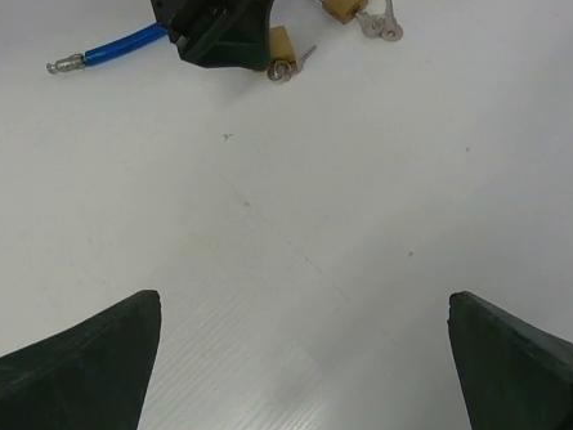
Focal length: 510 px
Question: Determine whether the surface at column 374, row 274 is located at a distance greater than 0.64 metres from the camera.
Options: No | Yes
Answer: No

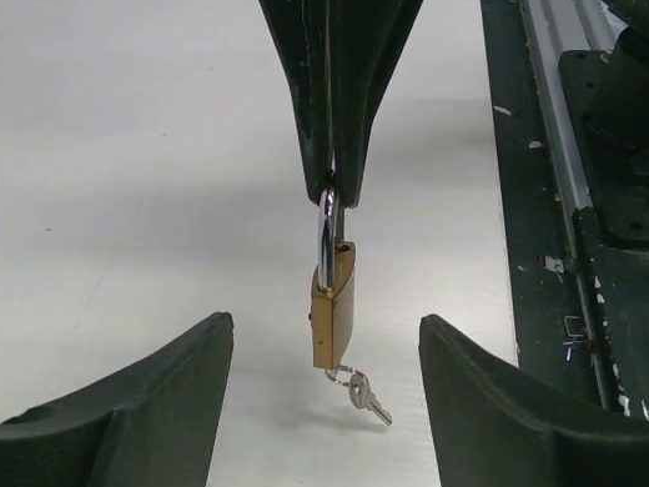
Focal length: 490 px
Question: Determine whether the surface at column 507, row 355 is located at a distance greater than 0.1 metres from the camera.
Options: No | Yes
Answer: Yes

